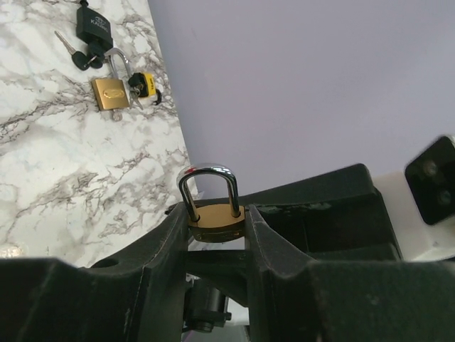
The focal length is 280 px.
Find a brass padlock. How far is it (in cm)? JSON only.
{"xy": [217, 222], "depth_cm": 14.0}
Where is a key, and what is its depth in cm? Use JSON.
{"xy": [79, 58], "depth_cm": 43.8}
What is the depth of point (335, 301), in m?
0.031
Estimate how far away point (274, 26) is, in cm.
61.5
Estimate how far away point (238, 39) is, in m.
0.646
